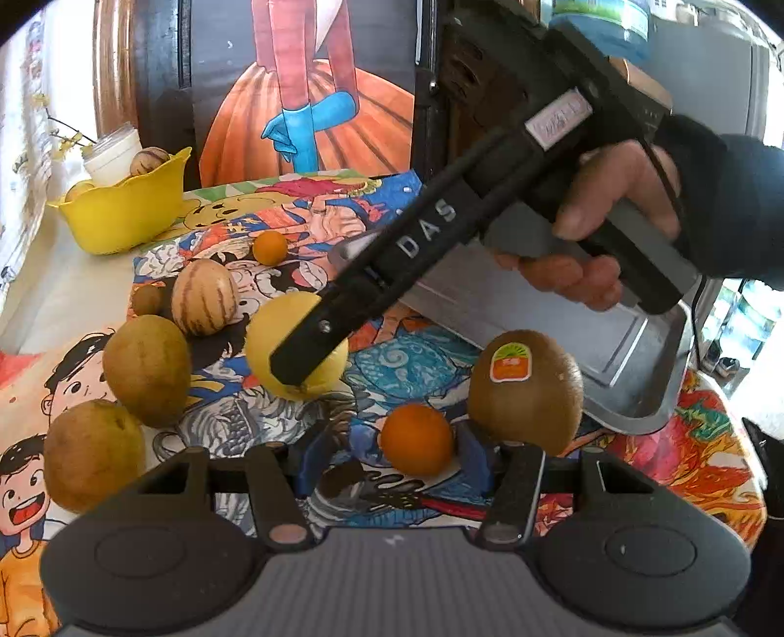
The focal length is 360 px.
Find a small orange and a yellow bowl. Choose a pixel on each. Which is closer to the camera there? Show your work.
Small orange: at (415, 439), depth ≈ 13.9 cm
Yellow bowl: at (115, 217), depth ≈ 31.6 cm
Depths: 13.9 < 31.6
Closer: small orange
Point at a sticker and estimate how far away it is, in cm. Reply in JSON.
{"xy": [510, 366], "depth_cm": 14.4}
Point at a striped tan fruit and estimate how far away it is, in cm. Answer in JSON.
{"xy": [205, 295], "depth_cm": 21.7}
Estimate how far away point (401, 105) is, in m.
0.86
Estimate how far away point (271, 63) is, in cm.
61.8
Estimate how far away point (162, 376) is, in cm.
15.4
